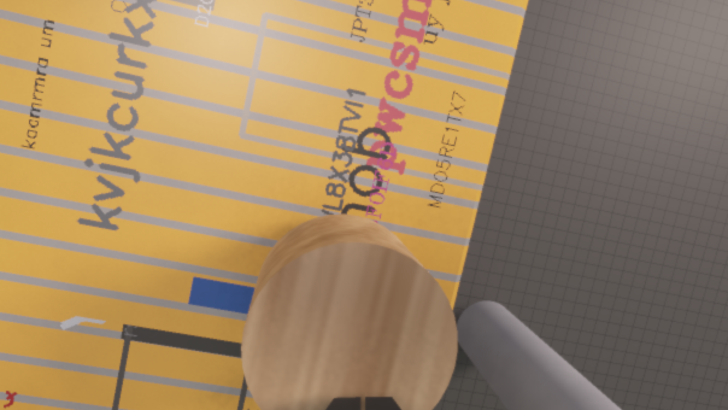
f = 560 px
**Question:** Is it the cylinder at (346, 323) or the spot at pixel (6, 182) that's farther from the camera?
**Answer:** My answer is the spot at pixel (6, 182).

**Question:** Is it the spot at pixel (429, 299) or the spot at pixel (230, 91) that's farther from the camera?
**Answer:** My answer is the spot at pixel (230, 91).

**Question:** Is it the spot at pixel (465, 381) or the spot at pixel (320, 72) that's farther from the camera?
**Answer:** My answer is the spot at pixel (465, 381).

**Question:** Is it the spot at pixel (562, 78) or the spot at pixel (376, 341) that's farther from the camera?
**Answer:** My answer is the spot at pixel (562, 78).

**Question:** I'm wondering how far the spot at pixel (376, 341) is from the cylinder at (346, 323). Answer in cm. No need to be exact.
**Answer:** It comes to 1 cm.

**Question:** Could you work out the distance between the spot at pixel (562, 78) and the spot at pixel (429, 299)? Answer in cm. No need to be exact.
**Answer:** About 75 cm.

